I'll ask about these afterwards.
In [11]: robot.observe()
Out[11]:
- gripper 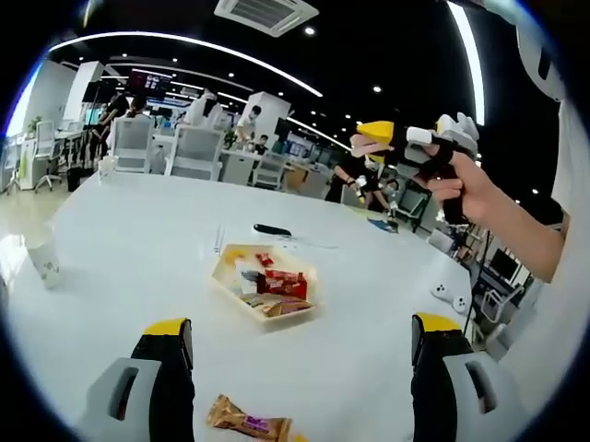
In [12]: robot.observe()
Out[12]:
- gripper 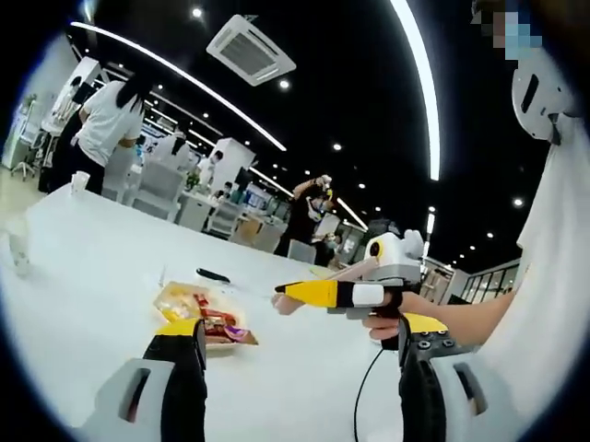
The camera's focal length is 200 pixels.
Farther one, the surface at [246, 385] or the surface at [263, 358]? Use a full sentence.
For the surface at [246, 385] versus the surface at [263, 358], the deeper object is the surface at [263, 358].
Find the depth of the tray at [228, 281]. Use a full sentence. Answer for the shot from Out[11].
The distance from the camera to the tray at [228, 281] is 31.5 cm.
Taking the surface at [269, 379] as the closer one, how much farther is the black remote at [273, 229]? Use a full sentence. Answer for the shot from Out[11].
Subtracting the depth of the surface at [269, 379] from that of the black remote at [273, 229] gives 39.4 cm.
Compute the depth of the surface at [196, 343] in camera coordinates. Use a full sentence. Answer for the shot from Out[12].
The surface at [196, 343] has a depth from the camera of 7.4 cm.
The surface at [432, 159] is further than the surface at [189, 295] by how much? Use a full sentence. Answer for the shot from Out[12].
The front-to-back separation from the surface at [189, 295] back to the surface at [432, 159] is 157.5 cm.
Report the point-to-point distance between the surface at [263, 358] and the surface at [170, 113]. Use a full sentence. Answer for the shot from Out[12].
The straight-line distance between the surface at [263, 358] and the surface at [170, 113] is 671.4 cm.
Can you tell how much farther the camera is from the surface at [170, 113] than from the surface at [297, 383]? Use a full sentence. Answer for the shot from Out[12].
Depth-wise, the surface at [170, 113] exceeds the surface at [297, 383] by 397.4 cm.
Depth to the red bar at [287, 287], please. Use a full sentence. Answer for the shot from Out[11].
The red bar at [287, 287] lies at roughly 35.7 cm from the camera.
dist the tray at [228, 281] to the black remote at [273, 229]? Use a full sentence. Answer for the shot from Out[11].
Between the tray at [228, 281] and the black remote at [273, 229], the distance is 28.5 cm.
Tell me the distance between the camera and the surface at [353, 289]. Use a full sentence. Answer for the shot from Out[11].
The estimated depth of the surface at [353, 289] from the camera is 45.4 cm.
